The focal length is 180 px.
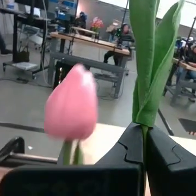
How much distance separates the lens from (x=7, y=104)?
7.565 feet

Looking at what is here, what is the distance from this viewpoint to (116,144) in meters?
0.07

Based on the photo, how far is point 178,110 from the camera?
3.15 m

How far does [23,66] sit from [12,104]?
1021 millimetres

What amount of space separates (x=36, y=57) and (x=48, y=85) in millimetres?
1005

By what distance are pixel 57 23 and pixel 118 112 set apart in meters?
1.80

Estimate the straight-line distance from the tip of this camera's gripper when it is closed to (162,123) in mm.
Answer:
2680

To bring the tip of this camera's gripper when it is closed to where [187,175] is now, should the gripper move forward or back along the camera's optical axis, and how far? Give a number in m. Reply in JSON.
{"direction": "back", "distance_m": 0.064}

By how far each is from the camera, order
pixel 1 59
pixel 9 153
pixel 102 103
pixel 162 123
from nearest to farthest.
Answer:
1. pixel 9 153
2. pixel 162 123
3. pixel 102 103
4. pixel 1 59

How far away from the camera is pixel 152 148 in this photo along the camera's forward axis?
0.07m

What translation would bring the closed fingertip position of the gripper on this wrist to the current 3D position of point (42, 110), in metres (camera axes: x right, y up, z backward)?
(-0.705, -0.134, -2.231)

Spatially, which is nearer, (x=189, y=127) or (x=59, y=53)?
(x=189, y=127)

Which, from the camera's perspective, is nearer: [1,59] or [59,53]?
[59,53]

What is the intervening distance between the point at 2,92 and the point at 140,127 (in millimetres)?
2772

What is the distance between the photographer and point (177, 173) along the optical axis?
0.05 metres

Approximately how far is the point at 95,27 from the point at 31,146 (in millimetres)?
2130

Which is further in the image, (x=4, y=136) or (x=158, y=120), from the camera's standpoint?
(x=158, y=120)

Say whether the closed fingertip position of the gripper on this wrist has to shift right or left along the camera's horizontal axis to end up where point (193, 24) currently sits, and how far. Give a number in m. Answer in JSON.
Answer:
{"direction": "right", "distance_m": 2.031}

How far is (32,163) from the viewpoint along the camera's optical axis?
1.350 ft

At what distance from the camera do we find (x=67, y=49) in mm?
3211

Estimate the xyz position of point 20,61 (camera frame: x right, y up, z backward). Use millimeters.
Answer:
(-1334, 635, -3362)

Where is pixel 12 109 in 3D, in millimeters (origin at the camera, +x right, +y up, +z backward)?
(-977, -131, -2235)

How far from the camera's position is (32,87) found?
2.86 m

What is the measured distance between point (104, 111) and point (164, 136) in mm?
2542

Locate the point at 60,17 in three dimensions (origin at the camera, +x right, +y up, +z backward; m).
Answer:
(-0.621, 1.359, -3.134)

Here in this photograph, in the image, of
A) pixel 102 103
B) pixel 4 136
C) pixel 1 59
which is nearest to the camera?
pixel 4 136

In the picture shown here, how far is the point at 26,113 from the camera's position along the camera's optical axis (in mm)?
2205
